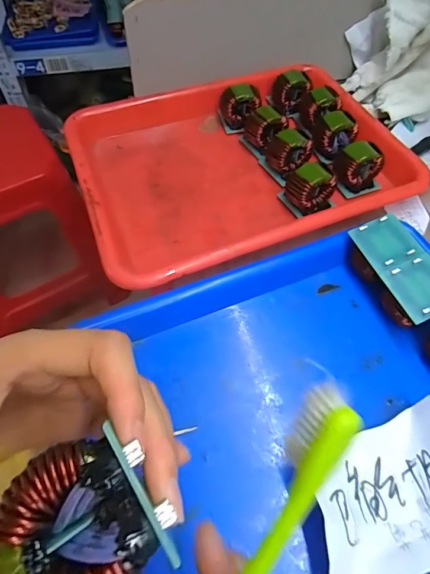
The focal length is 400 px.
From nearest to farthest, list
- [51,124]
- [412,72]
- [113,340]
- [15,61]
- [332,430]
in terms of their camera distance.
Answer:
[332,430] < [113,340] < [412,72] < [15,61] < [51,124]

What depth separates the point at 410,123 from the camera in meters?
0.47

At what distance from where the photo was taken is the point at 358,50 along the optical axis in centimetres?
49.3

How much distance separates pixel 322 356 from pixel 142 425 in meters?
0.21

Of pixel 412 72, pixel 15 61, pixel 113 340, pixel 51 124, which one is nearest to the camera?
pixel 113 340

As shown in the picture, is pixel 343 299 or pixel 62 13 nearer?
pixel 343 299

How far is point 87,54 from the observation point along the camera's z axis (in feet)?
3.42

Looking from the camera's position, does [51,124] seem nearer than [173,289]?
No

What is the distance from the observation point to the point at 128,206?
410 millimetres

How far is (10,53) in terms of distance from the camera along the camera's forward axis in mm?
1008

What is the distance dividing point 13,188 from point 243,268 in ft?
2.08

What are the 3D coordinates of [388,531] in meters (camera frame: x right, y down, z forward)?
(0.109, 0.148, 0.271)

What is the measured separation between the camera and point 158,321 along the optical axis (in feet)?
1.10

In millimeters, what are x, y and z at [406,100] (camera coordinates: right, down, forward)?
(237, -231, 457)

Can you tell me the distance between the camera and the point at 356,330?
0.34m

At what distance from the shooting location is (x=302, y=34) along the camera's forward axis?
0.46m

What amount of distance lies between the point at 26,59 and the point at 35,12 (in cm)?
21.1

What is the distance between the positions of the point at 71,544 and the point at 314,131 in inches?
16.91

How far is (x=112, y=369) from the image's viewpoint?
0.15 metres

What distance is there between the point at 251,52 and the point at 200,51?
0.215 ft

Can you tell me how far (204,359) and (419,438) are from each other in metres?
0.16

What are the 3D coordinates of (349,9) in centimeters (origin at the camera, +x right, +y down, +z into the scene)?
(16.9, -34.7, 44.7)

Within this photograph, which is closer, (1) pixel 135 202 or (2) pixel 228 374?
(2) pixel 228 374
